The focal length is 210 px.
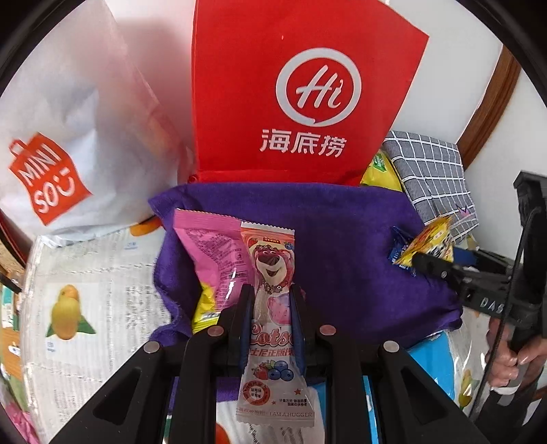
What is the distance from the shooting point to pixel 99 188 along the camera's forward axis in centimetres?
13.8

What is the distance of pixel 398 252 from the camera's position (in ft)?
0.793

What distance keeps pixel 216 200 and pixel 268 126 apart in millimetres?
97

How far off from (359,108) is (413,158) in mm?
219

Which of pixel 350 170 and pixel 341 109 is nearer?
pixel 341 109

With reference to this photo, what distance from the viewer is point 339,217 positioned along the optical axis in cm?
26.7

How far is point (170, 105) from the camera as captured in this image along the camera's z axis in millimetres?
214

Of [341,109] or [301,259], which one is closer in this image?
[341,109]

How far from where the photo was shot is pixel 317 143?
8.14 inches

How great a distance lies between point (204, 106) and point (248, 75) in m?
0.046

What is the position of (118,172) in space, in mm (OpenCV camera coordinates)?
(-133, -57, 143)

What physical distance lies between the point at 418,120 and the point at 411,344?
1.418 ft

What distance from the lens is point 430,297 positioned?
0.704 feet

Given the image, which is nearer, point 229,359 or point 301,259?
point 229,359

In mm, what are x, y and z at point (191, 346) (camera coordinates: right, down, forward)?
(-28, 39, 64)

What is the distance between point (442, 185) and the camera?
0.325 metres

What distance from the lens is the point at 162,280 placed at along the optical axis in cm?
15.5

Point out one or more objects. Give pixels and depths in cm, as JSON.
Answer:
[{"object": "bear-printed candy packet", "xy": [274, 273], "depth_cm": 11.5}, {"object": "fruit-printed cloth", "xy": [103, 273], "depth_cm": 17.4}]
